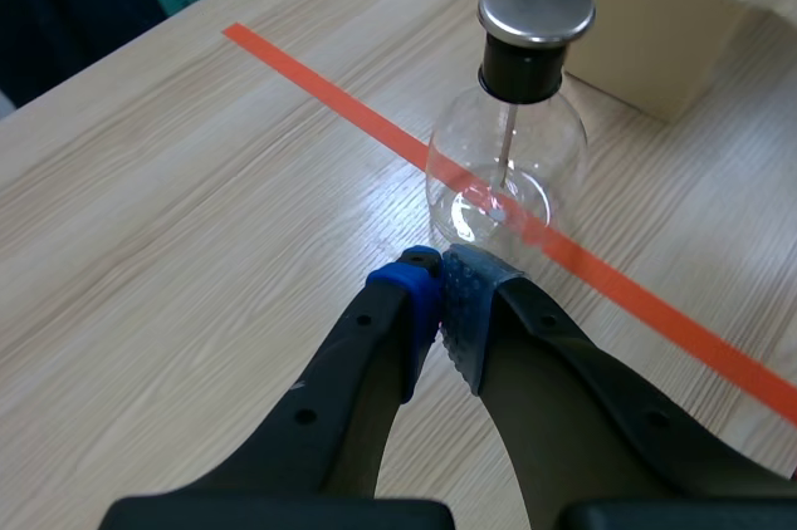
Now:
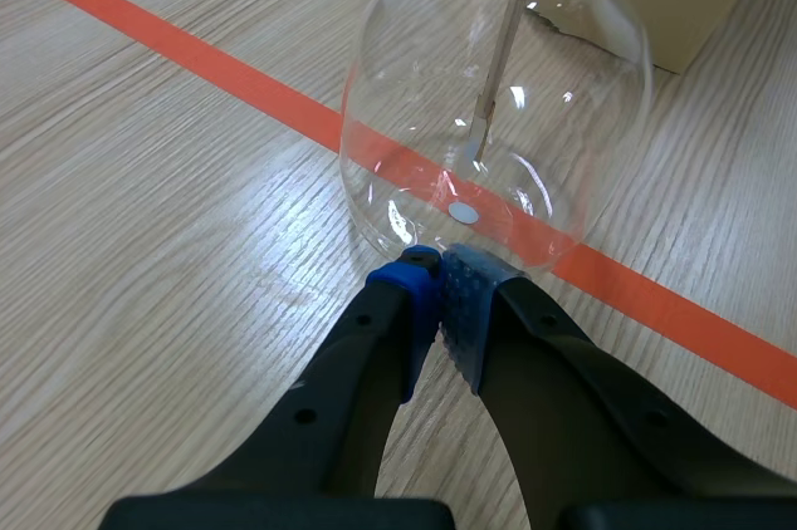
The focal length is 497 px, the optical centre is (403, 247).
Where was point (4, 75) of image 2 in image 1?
[245, 119]
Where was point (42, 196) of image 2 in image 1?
[269, 191]
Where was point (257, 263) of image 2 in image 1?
[378, 235]
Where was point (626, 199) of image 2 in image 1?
[604, 212]
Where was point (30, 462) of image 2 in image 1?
[273, 319]
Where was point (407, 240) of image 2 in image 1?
[463, 231]
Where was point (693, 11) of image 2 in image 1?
[674, 86]
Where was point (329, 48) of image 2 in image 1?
[429, 102]
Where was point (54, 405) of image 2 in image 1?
[281, 296]
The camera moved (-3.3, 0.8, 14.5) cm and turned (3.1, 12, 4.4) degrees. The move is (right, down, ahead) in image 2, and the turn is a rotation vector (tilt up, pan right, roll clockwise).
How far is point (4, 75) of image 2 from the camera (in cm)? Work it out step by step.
Match in image 1: (245, 119)
Lens distortion: small
Without the rotation = (245, 119) rotated by (-3.1, -12, -4.4) degrees = (114, 154)
Disparity in x = 114 - 4 = 110 px
Pixels from centre = 114 - 403 = -289 px
Depth = (focal length · move right - pixels from centre · move ahead) / disparity = (497 · (-3.3) - (-289) · 14.5) / 110 = (-1640.1 - (-4190.5)) / 110 = 2550.4 / 110 = 23.2 cm
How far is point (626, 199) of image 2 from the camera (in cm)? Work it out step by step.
Match in image 1: (604, 212)
Lens distortion: small
Without the rotation = (604, 212) rotated by (-3.1, -12, -4.4) degrees = (488, 230)
Disparity in x = 488 - 626 = -138 px
Pixels from centre = 488 - 403 = 85 px
Depth = (focal length · move right - pixels from centre · move ahead) / disparity = (497 · (-3.3) - 85 · 14.5) / (-138) = (-1640.1 - 1232.5) / (-138) = -2872.6 / (-138) = 20.8 cm
